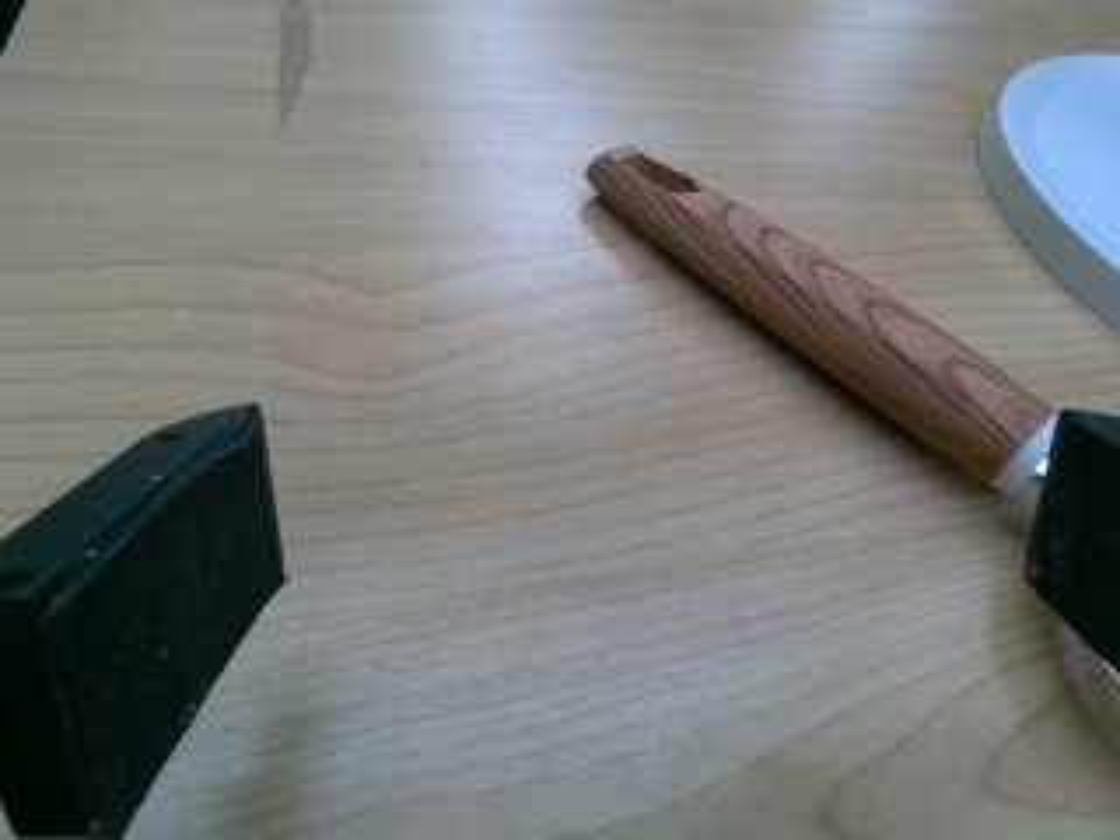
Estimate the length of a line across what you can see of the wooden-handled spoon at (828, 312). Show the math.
Physical size ~ 2.1 cm
Edge pixels: (799, 354), (856, 275)
Size in pixels = sqrt((856 - 799)**2 + (354 - 275)**2) = 97 px
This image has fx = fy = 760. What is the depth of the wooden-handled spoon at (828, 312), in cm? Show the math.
Depth = focal length * physical size / size in pixels = 760 * 2.1 / 97 = 16.5 cm
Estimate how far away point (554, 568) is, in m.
0.128
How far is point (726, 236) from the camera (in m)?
0.172
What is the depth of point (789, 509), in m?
0.143
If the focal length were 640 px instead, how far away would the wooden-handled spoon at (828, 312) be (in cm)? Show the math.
Depth = focal length * physical size / size in pixels = 640 * 2.1 / 97 = 13.9 cm
